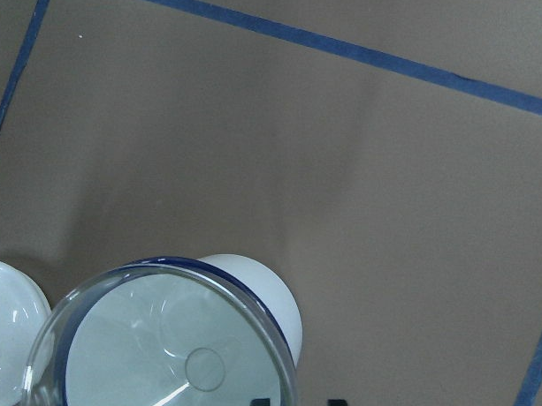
Measure the straight-line distance from point (220, 144) to point (514, 75). Give it in mm. A rough figure will do.
187 millimeters
So how far away from us is point (217, 172) in this picture? Give it in mm. A rough figure will do.
276 millimeters
For this image, determine the depth of point (514, 75). Give it in mm. A rough figure will do.
248 millimeters
